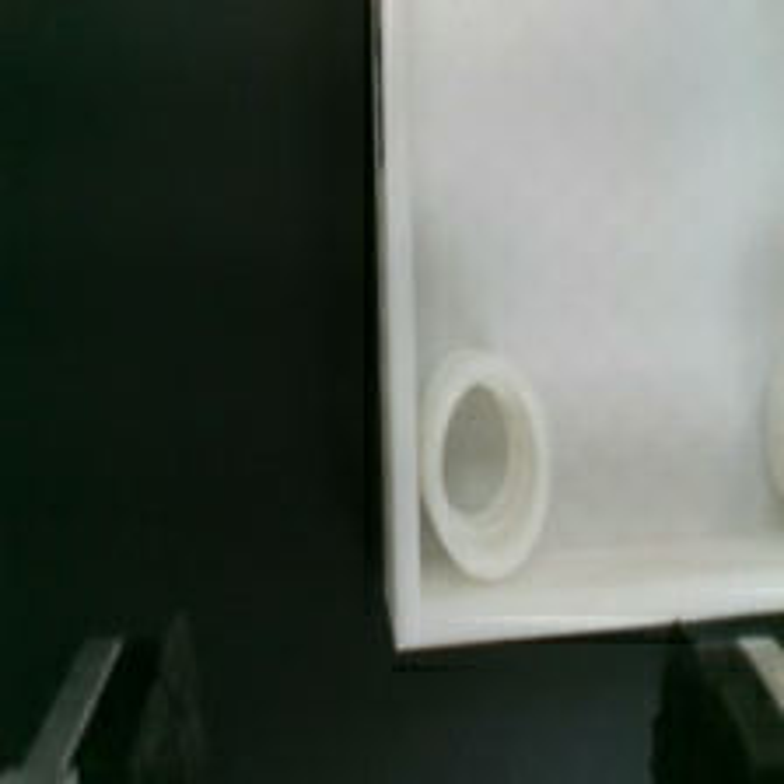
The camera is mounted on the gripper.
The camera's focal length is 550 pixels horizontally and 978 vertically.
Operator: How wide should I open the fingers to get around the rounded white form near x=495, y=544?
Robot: Something like 3.3 cm.
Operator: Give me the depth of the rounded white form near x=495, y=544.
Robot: Maybe 14.9 cm.
